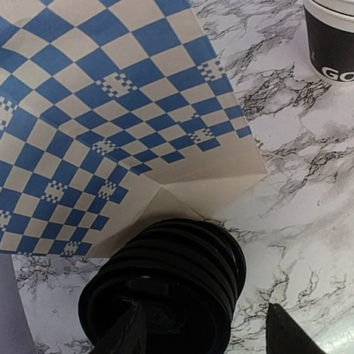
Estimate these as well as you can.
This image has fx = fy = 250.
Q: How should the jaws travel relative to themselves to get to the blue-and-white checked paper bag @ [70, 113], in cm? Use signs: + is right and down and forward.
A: (-5.7, -7.5, 3.7)
